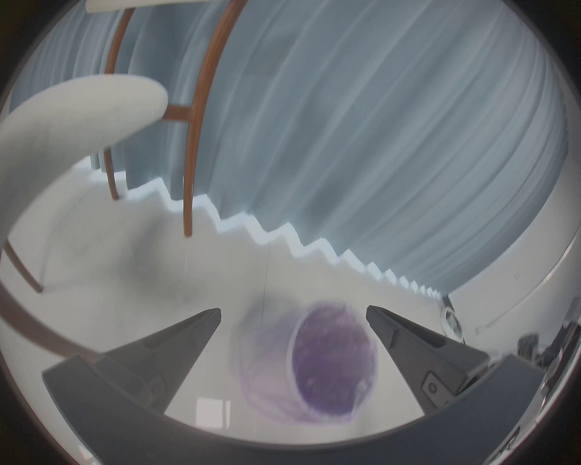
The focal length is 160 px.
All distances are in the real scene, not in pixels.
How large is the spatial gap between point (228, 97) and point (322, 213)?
520 mm

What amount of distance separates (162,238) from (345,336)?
0.634 meters

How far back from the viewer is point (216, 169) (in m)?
0.488

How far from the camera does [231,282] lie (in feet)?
1.578

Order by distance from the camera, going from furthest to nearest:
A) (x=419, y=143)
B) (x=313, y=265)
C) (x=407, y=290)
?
1. (x=407, y=290)
2. (x=313, y=265)
3. (x=419, y=143)

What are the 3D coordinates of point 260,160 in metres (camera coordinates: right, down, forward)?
(-0.091, -0.221, 0.442)

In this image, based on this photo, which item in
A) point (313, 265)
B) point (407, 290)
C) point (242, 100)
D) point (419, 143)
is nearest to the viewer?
point (242, 100)

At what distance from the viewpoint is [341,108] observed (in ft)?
1.040

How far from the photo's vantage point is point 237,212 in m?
0.585

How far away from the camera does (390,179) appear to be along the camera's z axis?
0.534m

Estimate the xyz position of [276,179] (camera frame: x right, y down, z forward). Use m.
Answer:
(-0.048, -0.182, 0.513)

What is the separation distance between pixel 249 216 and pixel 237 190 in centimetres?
15.8

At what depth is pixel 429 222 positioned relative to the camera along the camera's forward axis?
1.968ft

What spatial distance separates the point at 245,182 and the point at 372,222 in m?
0.564

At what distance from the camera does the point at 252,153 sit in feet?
1.343

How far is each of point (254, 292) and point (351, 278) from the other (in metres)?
0.533

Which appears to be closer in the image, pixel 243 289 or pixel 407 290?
pixel 243 289

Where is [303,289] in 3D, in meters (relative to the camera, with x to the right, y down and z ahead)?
(0.053, 0.231, 0.626)

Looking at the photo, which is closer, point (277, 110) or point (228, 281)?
point (277, 110)

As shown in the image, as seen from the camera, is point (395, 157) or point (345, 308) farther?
point (395, 157)

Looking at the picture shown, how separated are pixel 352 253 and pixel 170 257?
2.646 feet

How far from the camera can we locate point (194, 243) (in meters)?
0.486

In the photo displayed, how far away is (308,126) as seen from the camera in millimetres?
382
